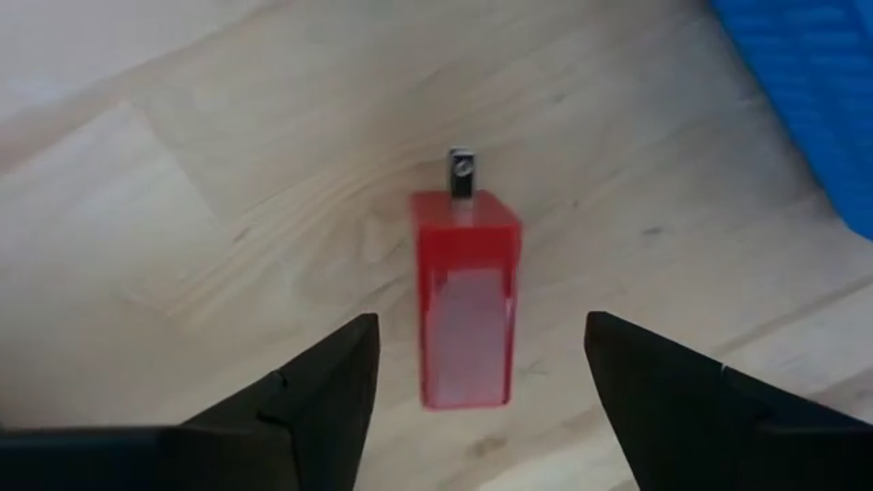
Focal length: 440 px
**Question:** In this camera frame, is the red USB charger block near [468, 227] above or below where the gripper is pointing, i.e. should it move up or down?
**Answer:** up

